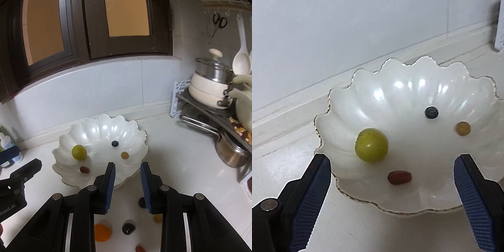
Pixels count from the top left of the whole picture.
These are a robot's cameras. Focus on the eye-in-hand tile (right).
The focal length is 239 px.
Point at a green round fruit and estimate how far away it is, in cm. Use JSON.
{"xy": [371, 145], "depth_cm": 31.3}
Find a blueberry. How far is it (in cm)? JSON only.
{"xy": [431, 113], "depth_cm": 38.9}
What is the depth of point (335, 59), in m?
0.404
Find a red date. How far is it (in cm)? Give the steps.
Pixel: (400, 177)
Edge pixels: (387, 177), (412, 177)
Span in pixels = 412 − 387 = 25 px
True span ≈ 3.3 cm
Distance = focal length × true span / span in pixels = 239 × 3.3 / 25 = 31.5 cm
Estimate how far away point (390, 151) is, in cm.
35.3
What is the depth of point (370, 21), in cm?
39.8
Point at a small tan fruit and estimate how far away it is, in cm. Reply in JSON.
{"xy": [462, 129], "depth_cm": 35.3}
